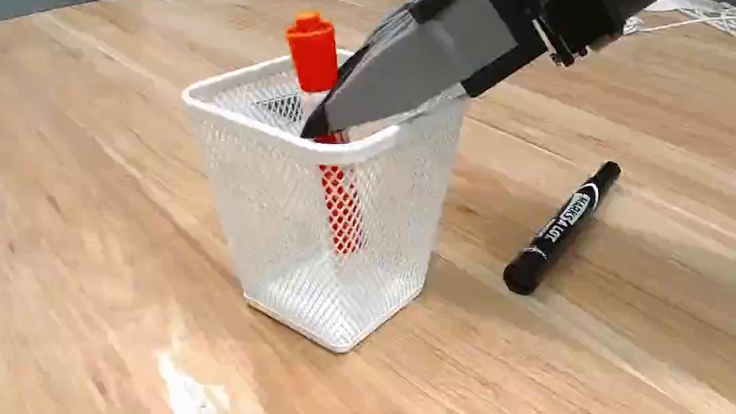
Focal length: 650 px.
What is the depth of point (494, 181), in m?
0.456
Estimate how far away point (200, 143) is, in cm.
26.8
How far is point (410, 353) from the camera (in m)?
0.306
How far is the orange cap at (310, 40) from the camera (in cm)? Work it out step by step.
Real span ≈ 3.0 cm
Endpoints: (308, 12), (316, 92)
Apparent span = √((316 − 308)² + (92 − 12)²) = 80 px
Distance = focal length × real span ÷ apparent span = 650 × 3.0 ÷ 80 = 24.4 cm
